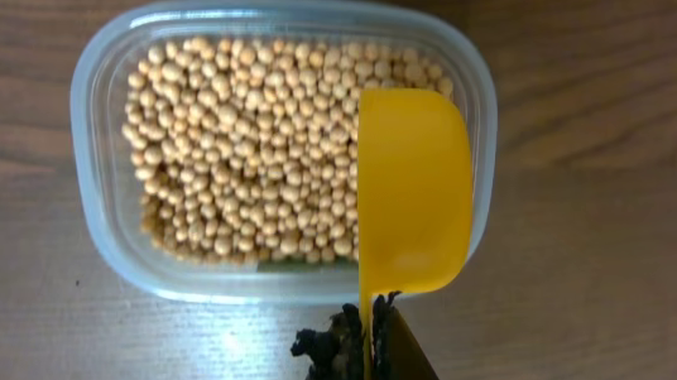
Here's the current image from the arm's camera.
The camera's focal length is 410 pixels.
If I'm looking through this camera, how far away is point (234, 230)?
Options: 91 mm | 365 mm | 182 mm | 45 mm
182 mm
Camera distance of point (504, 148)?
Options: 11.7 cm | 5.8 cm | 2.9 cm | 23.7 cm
23.7 cm
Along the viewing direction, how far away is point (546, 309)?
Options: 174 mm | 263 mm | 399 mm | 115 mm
263 mm
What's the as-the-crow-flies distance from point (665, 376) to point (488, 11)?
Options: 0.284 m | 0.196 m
0.284 m
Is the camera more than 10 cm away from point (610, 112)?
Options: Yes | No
Yes
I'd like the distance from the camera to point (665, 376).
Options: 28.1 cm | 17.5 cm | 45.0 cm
28.1 cm
